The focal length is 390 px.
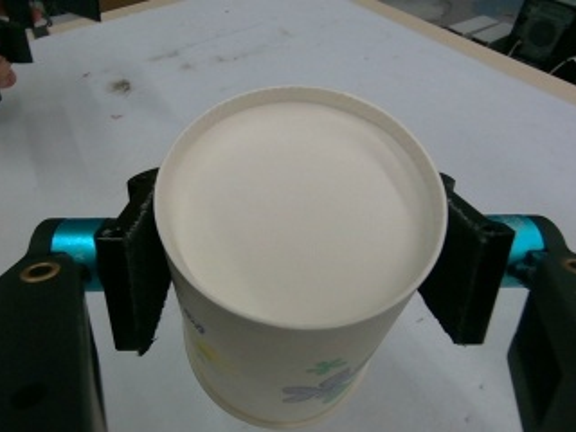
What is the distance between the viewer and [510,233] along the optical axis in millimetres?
76

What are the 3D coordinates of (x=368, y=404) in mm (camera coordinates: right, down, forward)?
(40, 94, 199)

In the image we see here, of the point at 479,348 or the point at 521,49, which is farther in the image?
the point at 521,49

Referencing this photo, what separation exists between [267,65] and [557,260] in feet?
1.300

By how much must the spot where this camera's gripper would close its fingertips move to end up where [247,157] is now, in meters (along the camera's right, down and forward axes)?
(-0.008, -0.019, -0.028)

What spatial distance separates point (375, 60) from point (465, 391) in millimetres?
345

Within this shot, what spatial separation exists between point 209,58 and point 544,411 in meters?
0.441

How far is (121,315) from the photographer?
0.081 metres

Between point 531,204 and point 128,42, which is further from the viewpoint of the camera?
point 128,42

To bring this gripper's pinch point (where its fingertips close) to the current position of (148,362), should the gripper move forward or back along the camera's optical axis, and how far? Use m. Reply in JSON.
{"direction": "forward", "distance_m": 0.095}

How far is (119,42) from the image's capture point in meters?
0.460

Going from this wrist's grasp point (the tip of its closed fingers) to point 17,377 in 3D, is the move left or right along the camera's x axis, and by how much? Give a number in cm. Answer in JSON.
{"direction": "left", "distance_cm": 3.2}

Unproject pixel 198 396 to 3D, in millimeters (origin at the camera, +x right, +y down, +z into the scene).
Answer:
(-46, 93, 197)

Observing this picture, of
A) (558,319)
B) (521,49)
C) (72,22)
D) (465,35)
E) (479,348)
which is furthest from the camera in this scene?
(465,35)

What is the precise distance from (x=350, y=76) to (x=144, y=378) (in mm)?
341

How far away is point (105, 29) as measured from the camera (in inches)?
19.00

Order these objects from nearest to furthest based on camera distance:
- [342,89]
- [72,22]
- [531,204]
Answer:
[531,204] < [342,89] < [72,22]

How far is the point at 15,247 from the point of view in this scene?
0.254 m

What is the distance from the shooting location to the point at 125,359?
0.208 metres

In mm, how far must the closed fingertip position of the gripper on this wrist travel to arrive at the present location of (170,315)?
142

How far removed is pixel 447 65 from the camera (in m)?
0.428

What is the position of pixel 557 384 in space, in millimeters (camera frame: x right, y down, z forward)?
(43, 27, 66)

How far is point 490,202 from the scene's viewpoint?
294 mm

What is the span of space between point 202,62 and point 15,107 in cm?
19.7

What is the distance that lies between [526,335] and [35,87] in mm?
471

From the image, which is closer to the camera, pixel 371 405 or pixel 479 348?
pixel 371 405

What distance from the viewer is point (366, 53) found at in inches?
17.47
